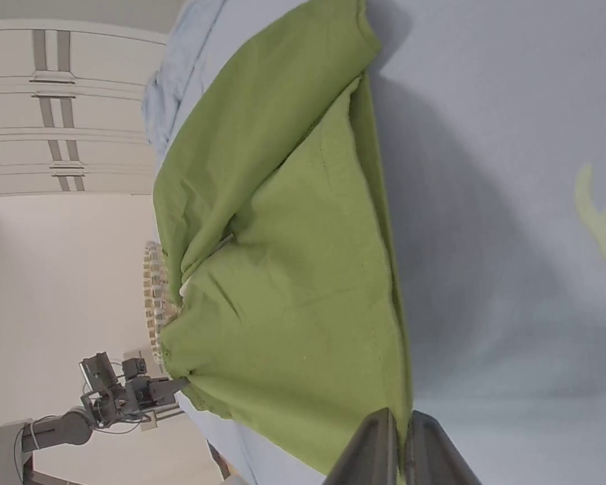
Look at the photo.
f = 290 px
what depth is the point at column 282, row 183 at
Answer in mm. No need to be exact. 185mm
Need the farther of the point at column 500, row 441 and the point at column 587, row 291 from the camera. the point at column 500, row 441
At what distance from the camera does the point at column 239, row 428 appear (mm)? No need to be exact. 385mm
